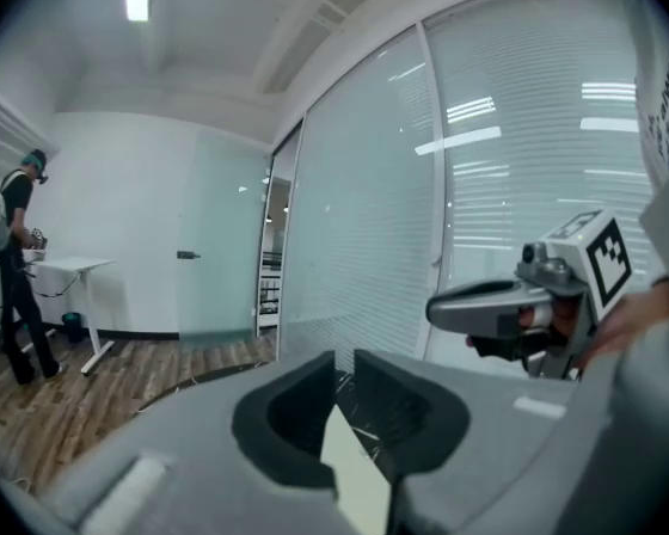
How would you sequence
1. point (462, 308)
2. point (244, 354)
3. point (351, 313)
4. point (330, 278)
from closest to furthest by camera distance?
point (462, 308) < point (351, 313) < point (330, 278) < point (244, 354)

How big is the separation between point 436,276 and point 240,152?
2.131 m

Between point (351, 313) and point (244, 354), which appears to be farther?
point (244, 354)

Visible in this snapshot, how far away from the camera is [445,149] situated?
423 mm

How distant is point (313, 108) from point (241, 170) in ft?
3.261

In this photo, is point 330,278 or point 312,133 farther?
point 312,133

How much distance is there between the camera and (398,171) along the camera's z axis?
55.4 centimetres

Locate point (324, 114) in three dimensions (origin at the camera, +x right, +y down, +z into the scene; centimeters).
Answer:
(-7.0, -102.5, 98.2)

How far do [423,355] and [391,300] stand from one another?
193 millimetres

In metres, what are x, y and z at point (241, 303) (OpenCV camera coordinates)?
(-1.012, 0.402, 1.835)

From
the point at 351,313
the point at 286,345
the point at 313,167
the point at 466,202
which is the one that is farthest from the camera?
the point at 286,345

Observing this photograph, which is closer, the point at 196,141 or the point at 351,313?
the point at 351,313

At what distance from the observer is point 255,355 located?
5.294 feet

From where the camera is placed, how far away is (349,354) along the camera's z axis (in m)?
0.703

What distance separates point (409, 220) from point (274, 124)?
7.755 feet

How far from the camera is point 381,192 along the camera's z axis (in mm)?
612

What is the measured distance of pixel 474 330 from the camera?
0.389 ft

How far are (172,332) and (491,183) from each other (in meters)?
2.529

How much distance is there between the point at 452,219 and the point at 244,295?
198.0 cm

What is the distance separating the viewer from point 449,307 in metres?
0.137

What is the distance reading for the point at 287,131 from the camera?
147.3 centimetres

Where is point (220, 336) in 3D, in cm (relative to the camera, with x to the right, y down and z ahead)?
(-122.1, 74.2, 168.9)

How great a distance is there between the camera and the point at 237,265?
69.22 inches
